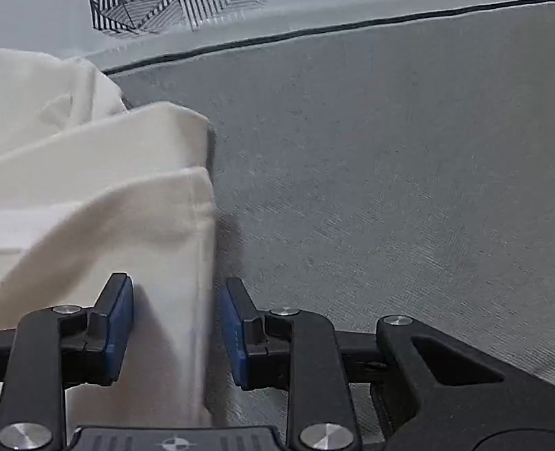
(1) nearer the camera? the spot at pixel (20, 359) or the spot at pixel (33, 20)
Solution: The spot at pixel (20, 359).
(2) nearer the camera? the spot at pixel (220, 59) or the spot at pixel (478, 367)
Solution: The spot at pixel (478, 367).
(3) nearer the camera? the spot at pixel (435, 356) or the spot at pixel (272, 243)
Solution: The spot at pixel (435, 356).
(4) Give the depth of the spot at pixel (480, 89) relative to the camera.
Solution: 10.0 inches.
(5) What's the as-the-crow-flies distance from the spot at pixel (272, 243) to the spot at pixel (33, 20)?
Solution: 8.3 inches.
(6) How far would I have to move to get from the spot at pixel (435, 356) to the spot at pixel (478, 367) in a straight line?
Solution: 0.4 inches.
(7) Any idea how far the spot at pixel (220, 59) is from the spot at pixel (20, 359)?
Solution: 8.5 inches.
